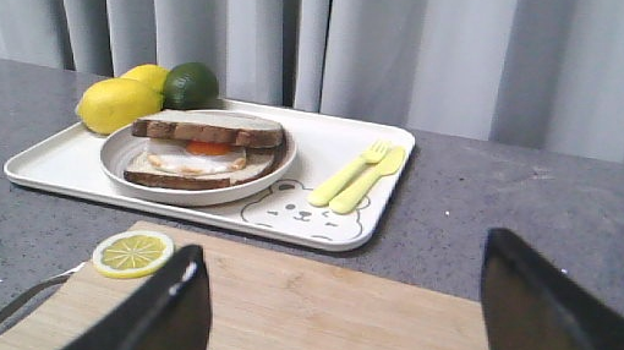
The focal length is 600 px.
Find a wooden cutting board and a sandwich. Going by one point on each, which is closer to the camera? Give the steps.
Wooden cutting board: at (316, 342), depth: about 39.1 cm
Sandwich: at (197, 149), depth: about 60.7 cm
Depths: 39.1 < 60.7
Closer: wooden cutting board
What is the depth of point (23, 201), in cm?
56.4
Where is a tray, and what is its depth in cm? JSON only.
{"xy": [61, 164], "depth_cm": 63.1}
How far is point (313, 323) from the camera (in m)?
0.407
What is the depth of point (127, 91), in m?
0.689
